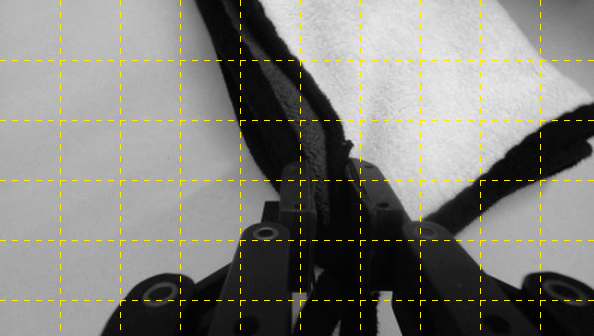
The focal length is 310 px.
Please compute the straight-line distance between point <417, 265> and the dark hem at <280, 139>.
0.060 m
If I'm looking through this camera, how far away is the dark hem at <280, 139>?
0.104 m
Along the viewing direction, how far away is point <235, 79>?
0.118 m
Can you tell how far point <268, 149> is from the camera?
0.111 m
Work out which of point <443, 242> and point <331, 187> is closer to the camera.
Point <443, 242>
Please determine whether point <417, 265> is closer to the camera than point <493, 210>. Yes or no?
Yes
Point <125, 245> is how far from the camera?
0.110 m
